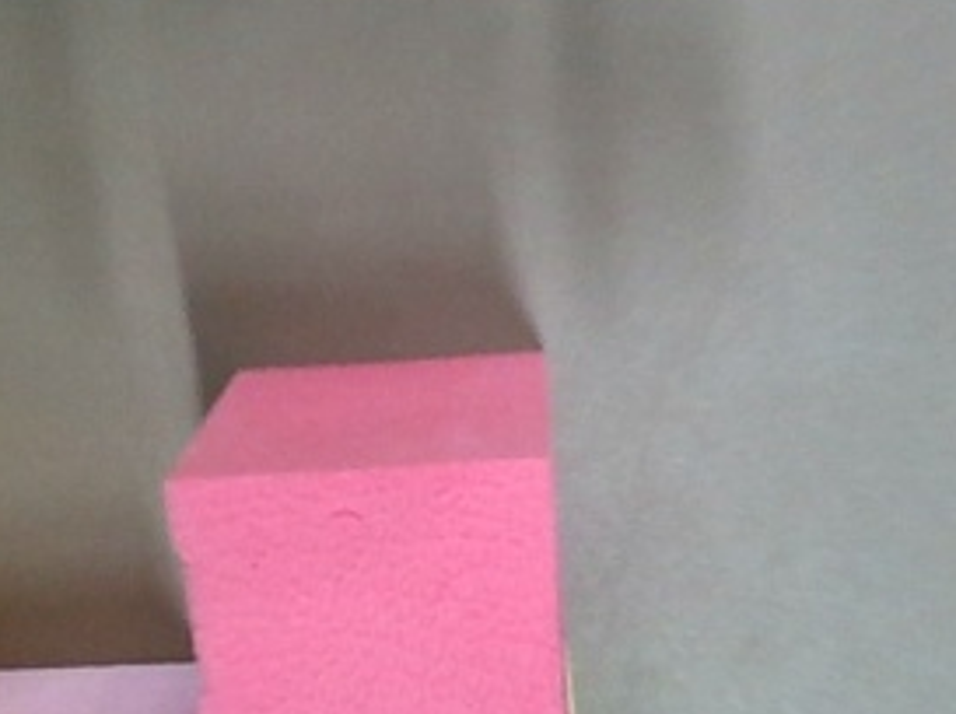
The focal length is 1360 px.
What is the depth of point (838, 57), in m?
0.245
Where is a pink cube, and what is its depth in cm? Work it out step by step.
Pixel: (372, 579)
Edges: (192, 603), (555, 579)
Span in pixels = sqrt((555 - 192)^2 + (603 - 579)^2) = 364 px
Real span: about 5.2 cm
Depth = focal length * real span / span in pixels = 1360 * 5.2 / 364 = 19.4 cm
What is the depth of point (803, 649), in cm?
27.1
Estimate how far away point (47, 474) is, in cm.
26.8
